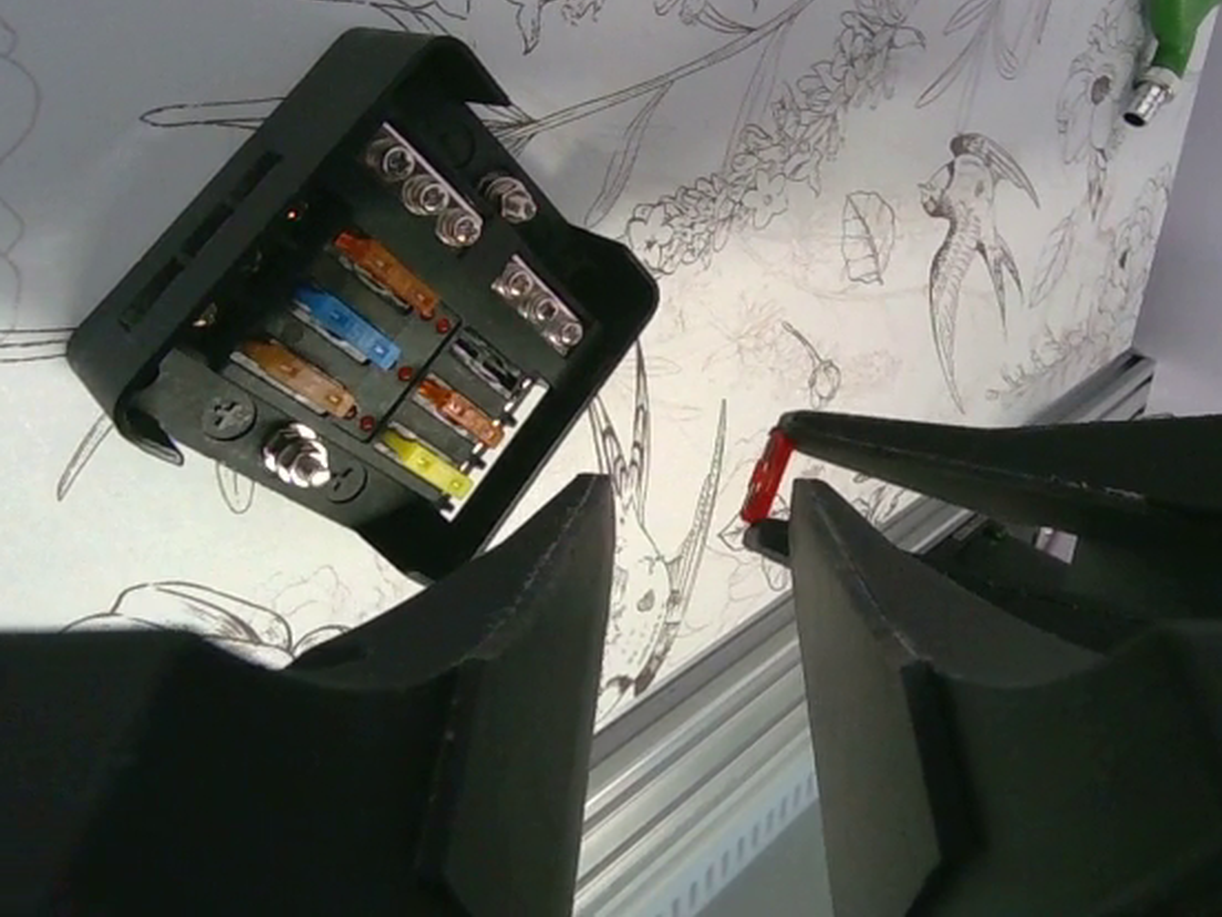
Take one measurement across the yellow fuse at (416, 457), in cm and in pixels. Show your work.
True size ≈ 2.2 cm
Endpoints: (382, 434), (468, 492)
Apparent size = √((468 - 382)² + (492 - 434)²) = 104 px
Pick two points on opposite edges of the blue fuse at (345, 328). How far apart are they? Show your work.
True size ≈ 2.2 cm
Endpoints: (295, 291), (395, 364)
Apparent size = √((395 - 295)² + (364 - 291)²) = 124 px
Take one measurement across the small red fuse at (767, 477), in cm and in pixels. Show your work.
True size ≈ 1.9 cm
Endpoints: (750, 524), (784, 432)
Apparent size = √((784 - 750)² + (524 - 432)²) = 98 px
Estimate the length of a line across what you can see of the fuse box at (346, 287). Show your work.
True size ≈ 9.0 cm
Endpoints: (218, 172), (541, 462)
Apparent size = √((541 - 218)² + (462 - 172)²) = 434 px
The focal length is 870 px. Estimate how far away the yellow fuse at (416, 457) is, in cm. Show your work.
Distance = focal length · true size / apparent size = 870 · 2.2 / 104 = 18.4 cm
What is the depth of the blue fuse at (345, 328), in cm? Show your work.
Distance = focal length · true size / apparent size = 870 · 2.2 / 124 = 15.4 cm
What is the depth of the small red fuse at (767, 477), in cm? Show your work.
Distance = focal length · true size / apparent size = 870 · 1.9 / 98 = 16.9 cm
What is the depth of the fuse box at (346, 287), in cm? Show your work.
Distance = focal length · true size / apparent size = 870 · 9.0 / 434 = 18.0 cm
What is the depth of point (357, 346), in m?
0.161
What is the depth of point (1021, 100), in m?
0.390
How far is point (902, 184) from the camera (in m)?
0.341
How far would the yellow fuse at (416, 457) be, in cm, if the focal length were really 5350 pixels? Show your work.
Distance = focal length · true size / apparent size = 5350 · 2.2 / 104 = 113.2 cm
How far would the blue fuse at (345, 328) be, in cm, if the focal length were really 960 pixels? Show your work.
Distance = focal length · true size / apparent size = 960 · 2.2 / 124 = 17.0 cm
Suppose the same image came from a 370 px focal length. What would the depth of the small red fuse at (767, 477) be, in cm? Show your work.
Distance = focal length · true size / apparent size = 370 · 1.9 / 98 = 7.2 cm
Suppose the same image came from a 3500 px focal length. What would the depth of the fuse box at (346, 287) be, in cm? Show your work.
Distance = focal length · true size / apparent size = 3500 · 9.0 / 434 = 72.6 cm
